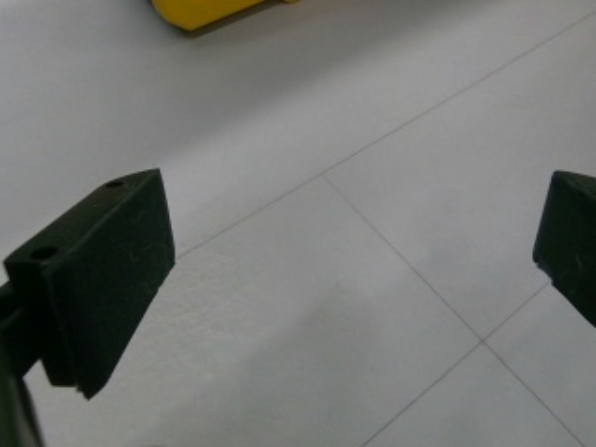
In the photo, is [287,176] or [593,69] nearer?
[287,176]

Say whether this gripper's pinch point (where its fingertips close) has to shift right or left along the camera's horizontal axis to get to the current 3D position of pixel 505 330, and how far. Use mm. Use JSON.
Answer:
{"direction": "right", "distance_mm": 58}

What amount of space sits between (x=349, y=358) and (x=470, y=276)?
54 mm

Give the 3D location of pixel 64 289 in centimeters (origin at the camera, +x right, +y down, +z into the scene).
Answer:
(-3.6, 1.0, 6.4)

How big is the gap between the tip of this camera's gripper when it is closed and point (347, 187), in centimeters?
6.7

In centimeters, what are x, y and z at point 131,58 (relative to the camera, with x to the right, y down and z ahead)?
(-9.5, -9.4, 23.8)

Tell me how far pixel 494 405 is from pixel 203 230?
12.2cm

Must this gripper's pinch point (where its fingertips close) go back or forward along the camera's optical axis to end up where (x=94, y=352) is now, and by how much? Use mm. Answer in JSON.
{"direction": "back", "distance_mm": 37}

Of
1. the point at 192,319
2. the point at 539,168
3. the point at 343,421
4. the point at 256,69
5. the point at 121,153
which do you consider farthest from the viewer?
the point at 256,69

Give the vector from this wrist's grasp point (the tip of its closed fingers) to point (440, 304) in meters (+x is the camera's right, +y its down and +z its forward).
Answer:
(0.038, 0.033, 0.033)

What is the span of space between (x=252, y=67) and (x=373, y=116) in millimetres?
76

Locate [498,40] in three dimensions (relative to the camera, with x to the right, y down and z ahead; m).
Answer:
(0.113, -0.104, 0.219)

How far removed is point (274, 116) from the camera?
201mm

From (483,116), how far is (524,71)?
0.044 metres

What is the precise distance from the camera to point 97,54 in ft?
0.797

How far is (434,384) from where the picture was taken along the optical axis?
12.6 cm

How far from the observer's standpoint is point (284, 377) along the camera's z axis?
0.433ft

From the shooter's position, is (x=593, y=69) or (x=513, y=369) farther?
(x=593, y=69)

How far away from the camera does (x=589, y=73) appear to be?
19.9 centimetres

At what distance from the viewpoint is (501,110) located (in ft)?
0.622

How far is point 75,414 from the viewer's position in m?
0.133

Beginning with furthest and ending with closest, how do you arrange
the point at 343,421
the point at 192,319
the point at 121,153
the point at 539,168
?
the point at 121,153
the point at 539,168
the point at 192,319
the point at 343,421

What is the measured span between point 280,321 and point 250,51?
161mm

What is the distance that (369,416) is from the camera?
0.123m

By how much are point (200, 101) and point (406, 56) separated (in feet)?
0.373

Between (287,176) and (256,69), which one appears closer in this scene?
(287,176)

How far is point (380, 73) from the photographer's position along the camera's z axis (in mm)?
212
